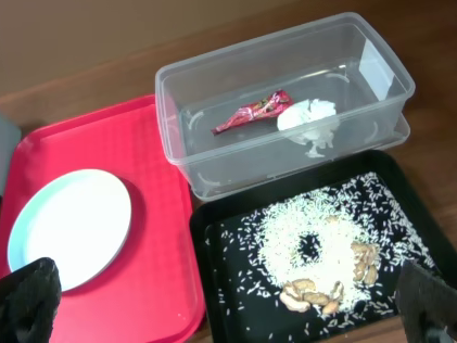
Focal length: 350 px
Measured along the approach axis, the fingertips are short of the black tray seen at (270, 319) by 21 centimeters.
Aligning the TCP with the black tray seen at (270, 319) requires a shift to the right.
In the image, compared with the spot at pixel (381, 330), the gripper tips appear higher.
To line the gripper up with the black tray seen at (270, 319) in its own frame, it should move 5 centimeters right and 27 centimeters down.
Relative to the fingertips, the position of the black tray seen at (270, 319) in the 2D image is lower.
